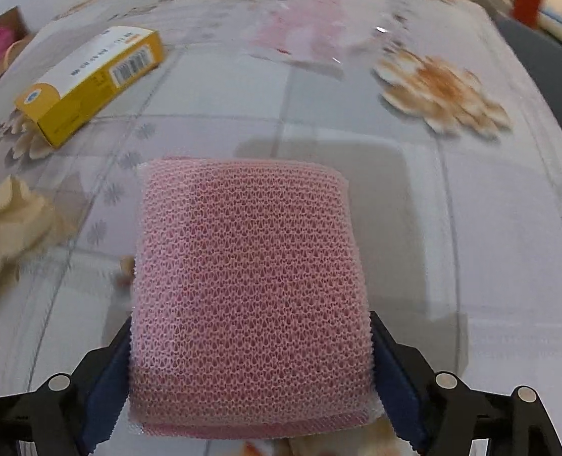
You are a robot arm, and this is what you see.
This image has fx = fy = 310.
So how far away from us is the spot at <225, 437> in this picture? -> 8.5 centimeters
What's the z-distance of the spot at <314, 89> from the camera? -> 18.8 centimeters
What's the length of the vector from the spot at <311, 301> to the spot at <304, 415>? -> 3.6 centimeters
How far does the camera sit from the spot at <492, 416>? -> 5.6 centimeters
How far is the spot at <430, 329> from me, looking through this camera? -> 11.6 centimeters
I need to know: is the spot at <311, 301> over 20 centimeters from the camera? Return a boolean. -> False
